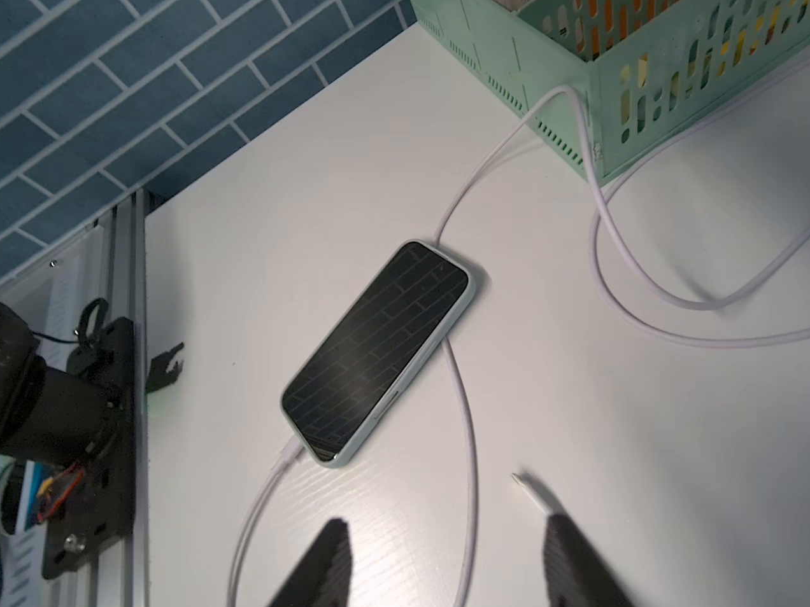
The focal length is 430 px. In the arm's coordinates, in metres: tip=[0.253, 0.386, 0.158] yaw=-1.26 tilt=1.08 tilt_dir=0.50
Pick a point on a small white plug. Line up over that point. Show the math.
Small white plug: pixel (290, 458)
Spot straight below the gripper: (536, 568)
Offset right in the picture ≈ -0.154 m
Offset up in the picture ≈ 0.059 m
Picture right, in the arm's axes = (cos(yaw), sin(yaw)) = (cos(-1.26), sin(-1.26)) = (0.306, -0.952)
Picture up, in the arm's axes = (-sin(yaw), cos(yaw)) = (0.952, 0.306)
Move = offset right * picture right + offset up * picture up = -0.154 * (0.306, -0.952) + 0.059 * (0.952, 0.306) = (0.009, 0.165) m
Goal = tip + move = (0.253, 0.386) + (0.009, 0.165) = (0.262, 0.551) m
Distance to move = sqrt(0.009^2 + 0.165^2) = 0.165 m
Already lined up (within 0.02 m)? 0.165 >= 0.02, so no
